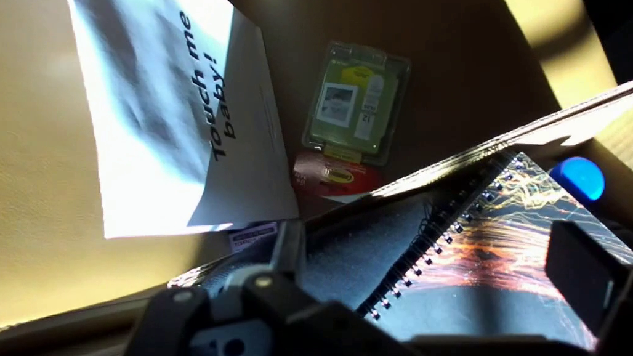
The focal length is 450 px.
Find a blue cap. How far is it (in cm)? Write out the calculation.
Pixel: (583, 179)
Edge pixels: (562, 161), (602, 195)
Apparent size = √((602 − 562)² + (195 − 161)²) = 52 px
True size ≈ 3.2 cm
Depth = focal length × true size ÷ apparent size = 450 × 3.2 ÷ 52 = 27.7 cm
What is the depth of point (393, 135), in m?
0.530
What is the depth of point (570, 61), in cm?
56.2
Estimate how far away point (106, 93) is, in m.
0.254
